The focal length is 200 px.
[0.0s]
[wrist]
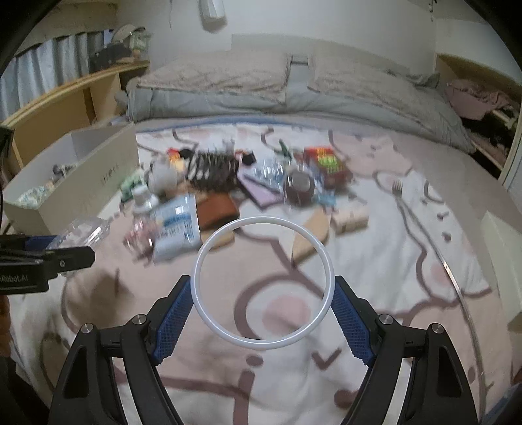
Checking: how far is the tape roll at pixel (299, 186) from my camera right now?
283 mm.
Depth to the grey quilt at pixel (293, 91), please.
703 mm.
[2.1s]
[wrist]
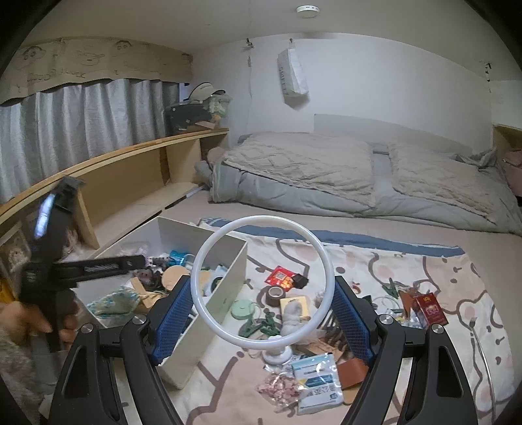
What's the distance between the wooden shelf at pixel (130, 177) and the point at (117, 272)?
889 mm.
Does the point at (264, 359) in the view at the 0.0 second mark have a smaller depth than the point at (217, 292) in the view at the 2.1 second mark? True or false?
True.
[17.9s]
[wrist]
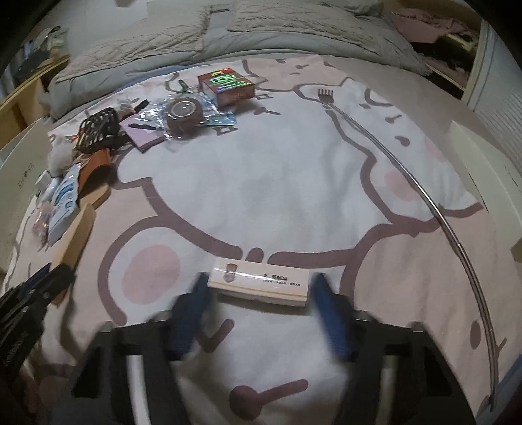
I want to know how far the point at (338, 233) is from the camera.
136 mm.
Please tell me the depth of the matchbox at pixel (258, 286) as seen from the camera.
100 mm.
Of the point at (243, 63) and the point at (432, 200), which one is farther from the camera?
The point at (243, 63).
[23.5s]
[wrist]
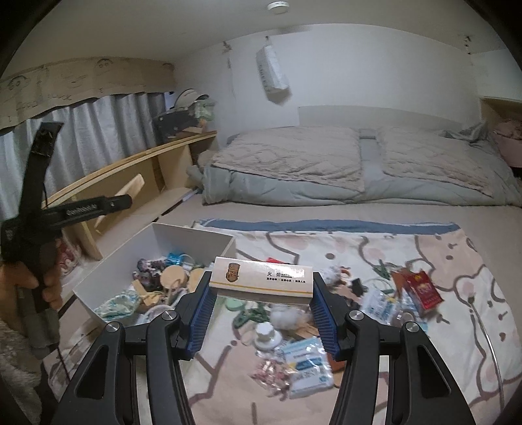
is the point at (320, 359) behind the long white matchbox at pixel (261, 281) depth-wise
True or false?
True.
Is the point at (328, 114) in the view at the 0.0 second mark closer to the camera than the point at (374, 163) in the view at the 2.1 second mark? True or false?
True.
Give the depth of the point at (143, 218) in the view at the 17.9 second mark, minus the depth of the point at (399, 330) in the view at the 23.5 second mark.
83 mm.
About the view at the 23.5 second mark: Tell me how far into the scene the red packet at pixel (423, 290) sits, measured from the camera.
280 mm.
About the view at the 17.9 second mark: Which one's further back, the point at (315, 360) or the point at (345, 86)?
The point at (345, 86).
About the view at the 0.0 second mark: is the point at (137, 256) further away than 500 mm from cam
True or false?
False.
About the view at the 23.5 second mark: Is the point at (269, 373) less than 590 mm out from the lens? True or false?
True.
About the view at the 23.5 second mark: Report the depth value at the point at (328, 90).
926 mm.
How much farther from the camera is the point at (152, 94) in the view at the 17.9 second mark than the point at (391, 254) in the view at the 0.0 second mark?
88 mm.
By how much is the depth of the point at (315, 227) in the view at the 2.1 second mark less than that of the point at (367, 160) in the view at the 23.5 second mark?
146 mm.
